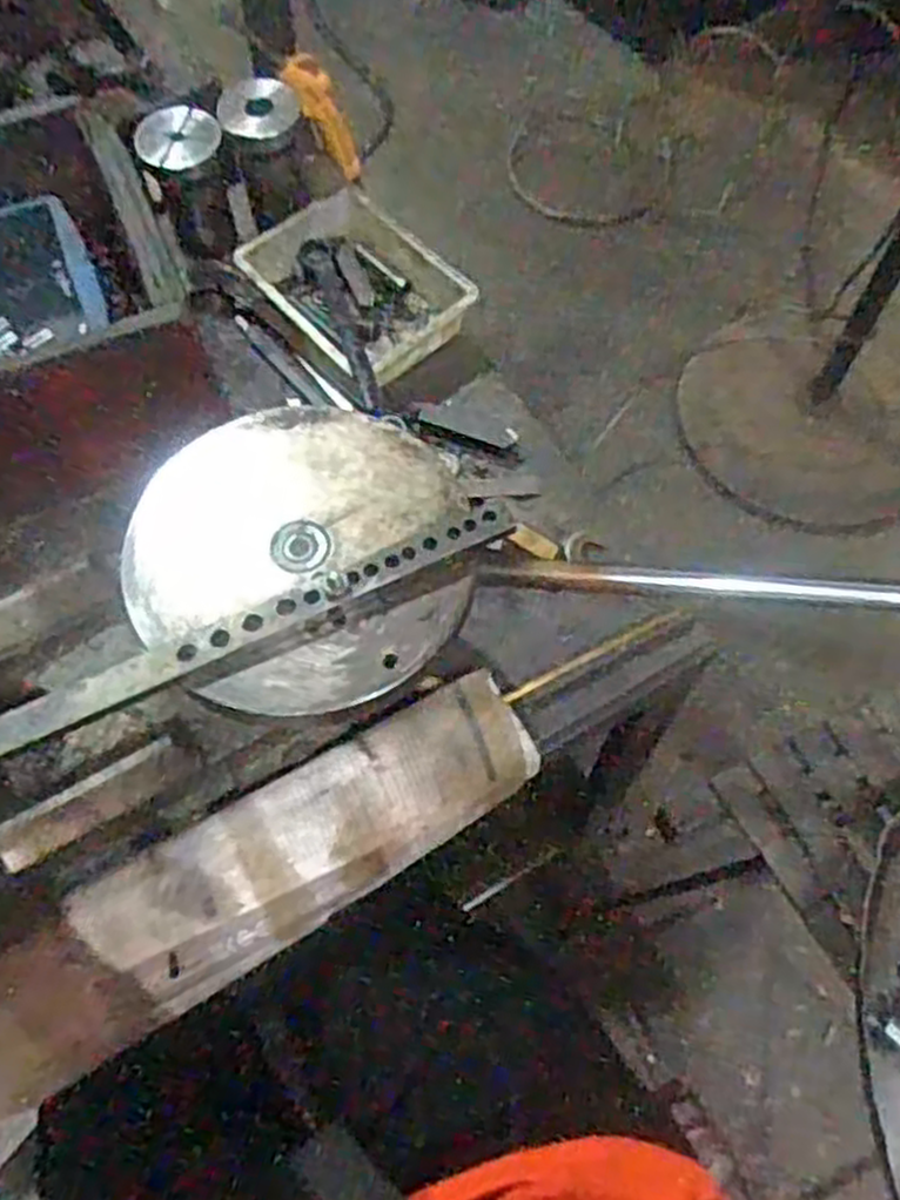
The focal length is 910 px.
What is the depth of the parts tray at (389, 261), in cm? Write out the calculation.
Edges: (292, 215), (434, 352)
Actual size: about 16.3 cm
Apparent size = sqrt((434 - 292)^2 + (352 - 215)^2) = 197 px
Distance = focal length * actual size / apparent size = 910 * 16.3 / 197 = 75.3 cm
